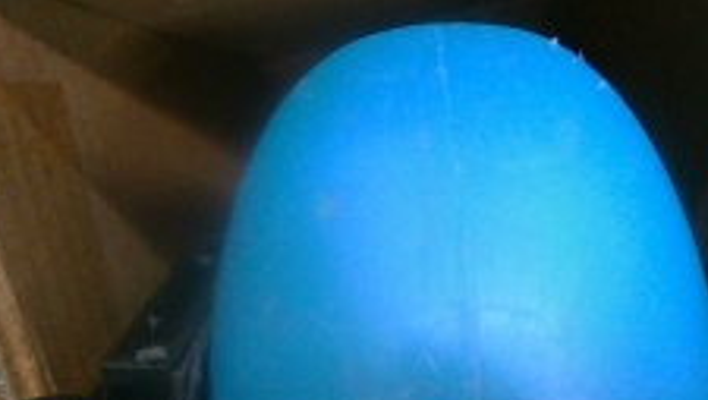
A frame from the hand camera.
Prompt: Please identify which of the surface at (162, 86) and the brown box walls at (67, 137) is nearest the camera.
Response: The brown box walls at (67, 137), it seems.

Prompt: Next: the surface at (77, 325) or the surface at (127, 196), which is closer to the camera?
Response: The surface at (77, 325) is the nearer one.

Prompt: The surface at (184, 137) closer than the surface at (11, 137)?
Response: No.

